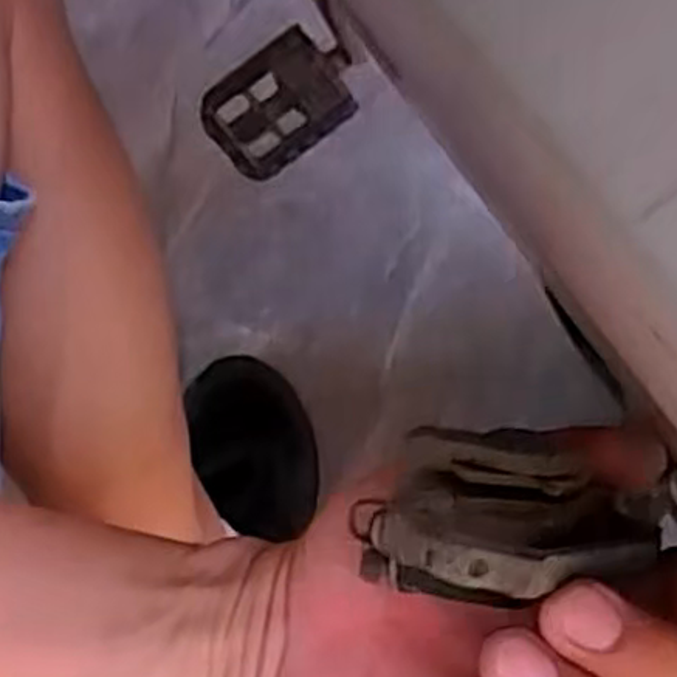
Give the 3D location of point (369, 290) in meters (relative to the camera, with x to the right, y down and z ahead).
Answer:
(0.023, -0.035, 0.765)

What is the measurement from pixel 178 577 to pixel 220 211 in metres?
0.539

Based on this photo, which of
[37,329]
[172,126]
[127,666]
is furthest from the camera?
[172,126]

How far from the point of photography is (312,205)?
80.4 centimetres

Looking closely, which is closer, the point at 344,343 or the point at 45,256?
the point at 45,256

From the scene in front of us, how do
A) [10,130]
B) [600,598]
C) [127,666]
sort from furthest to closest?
[10,130] → [127,666] → [600,598]

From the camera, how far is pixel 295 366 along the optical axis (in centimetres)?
75.9

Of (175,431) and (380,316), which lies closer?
(175,431)

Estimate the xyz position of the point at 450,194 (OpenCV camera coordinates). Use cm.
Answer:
(8.3, -10.6, 77.7)

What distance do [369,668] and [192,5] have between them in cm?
77.4

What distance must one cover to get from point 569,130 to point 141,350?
295 millimetres

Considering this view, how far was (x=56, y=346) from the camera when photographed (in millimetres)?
422

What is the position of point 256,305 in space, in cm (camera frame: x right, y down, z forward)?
(-5.9, -2.3, 77.4)

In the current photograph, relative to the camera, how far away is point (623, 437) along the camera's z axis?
0.988 ft

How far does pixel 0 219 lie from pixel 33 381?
0.082 m

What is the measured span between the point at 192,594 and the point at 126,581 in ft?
0.062

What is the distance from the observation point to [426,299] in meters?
0.760

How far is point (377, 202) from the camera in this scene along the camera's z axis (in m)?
0.790

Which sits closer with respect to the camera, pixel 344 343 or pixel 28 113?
pixel 28 113

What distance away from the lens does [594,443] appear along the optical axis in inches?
11.99

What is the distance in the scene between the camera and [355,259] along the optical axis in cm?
77.7

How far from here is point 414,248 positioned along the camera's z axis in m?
0.771
